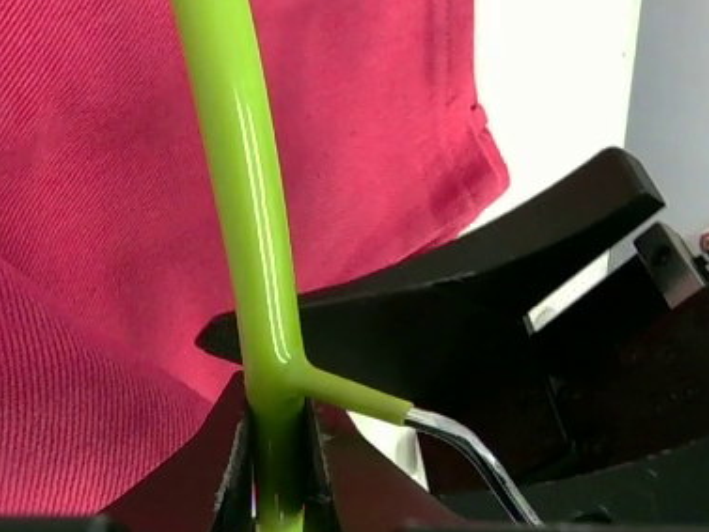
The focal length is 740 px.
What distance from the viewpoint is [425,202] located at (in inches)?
13.65

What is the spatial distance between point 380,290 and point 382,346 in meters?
0.02

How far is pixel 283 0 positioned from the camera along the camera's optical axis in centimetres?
24.3

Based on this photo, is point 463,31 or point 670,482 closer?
point 670,482

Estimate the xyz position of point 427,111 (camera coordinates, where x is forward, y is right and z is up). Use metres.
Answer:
(0.330, 0.031, 0.067)

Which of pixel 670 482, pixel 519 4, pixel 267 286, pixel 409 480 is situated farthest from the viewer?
pixel 519 4

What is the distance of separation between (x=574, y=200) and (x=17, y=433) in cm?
14.6

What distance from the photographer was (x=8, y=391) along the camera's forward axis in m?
0.14

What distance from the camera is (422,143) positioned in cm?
33.5

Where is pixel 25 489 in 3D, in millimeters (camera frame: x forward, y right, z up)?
(145, -68, -46)

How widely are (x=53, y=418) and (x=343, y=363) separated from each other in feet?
0.28

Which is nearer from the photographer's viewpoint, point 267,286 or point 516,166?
point 267,286

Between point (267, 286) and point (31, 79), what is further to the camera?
point (31, 79)

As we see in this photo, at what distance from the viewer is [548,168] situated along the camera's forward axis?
19.61 inches

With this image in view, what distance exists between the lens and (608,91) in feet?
1.82

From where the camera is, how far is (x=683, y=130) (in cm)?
66.8

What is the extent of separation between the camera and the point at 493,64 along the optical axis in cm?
41.2

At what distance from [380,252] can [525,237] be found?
138 millimetres

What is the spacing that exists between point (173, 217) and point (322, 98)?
79mm

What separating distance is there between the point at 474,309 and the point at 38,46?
132 millimetres

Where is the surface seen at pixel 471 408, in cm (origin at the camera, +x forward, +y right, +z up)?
(21.7, 3.4, -4.2)

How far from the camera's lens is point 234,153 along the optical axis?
11.0 cm

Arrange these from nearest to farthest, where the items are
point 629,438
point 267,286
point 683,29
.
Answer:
point 267,286 < point 629,438 < point 683,29
